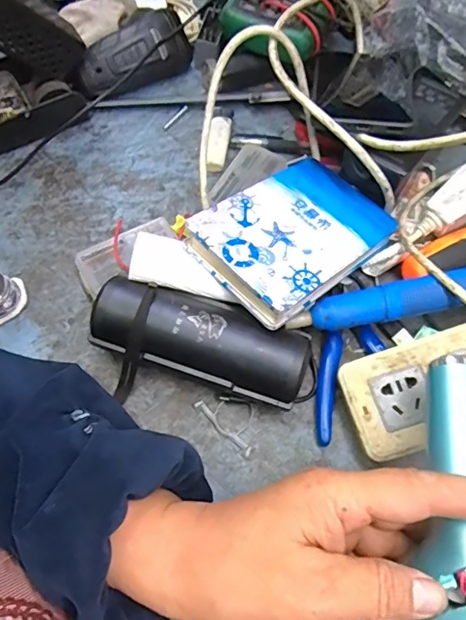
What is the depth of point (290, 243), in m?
0.353
